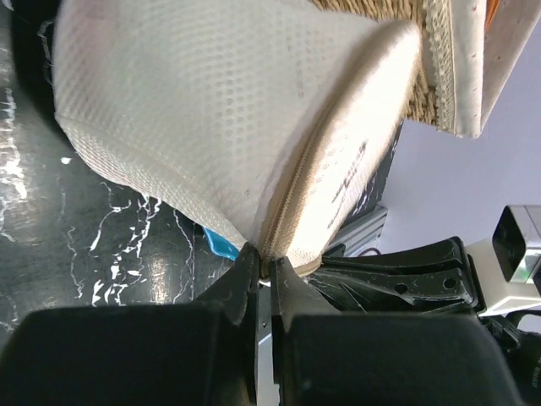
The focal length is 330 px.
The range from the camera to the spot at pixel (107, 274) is 11.4 inches.
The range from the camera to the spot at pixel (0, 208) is 8.3 inches.
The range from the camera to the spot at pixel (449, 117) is 14.1 inches.
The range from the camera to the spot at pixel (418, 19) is 9.9 inches.
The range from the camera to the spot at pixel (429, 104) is 14.2 inches.
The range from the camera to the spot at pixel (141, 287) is 12.7 inches.
